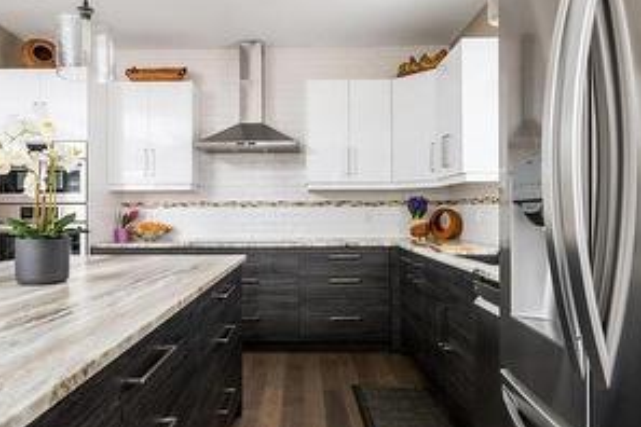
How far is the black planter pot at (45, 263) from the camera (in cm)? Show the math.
Endpoints: (14, 260), (69, 260)
Physical span ≈ 17.3 cm
Apparent span = 69 - 14 = 55 px
Focal length ≈ 490 px
Depth = focal length * physical span / apparent span = 490 * 17.3 / 55 = 154.1 cm
